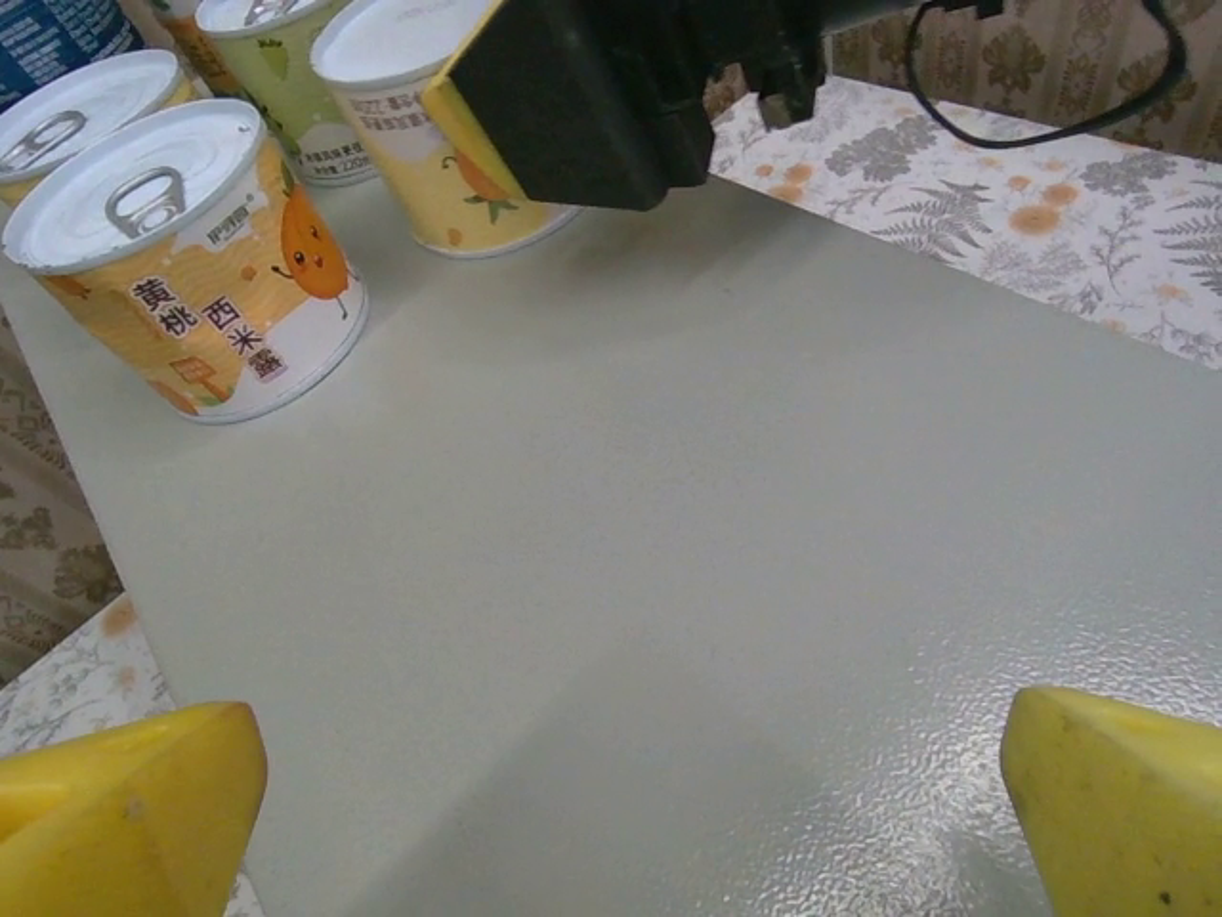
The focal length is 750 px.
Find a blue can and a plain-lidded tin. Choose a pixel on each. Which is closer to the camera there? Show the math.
Blue can: at (48, 37), depth ≈ 26.2 cm
Plain-lidded tin: at (197, 258), depth ≈ 18.9 cm
Depths: 18.9 < 26.2
Answer: plain-lidded tin
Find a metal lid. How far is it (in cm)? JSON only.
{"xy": [107, 94], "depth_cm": 24.8}
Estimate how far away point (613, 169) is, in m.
0.172
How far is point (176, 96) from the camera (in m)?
0.239
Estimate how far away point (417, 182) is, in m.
0.224
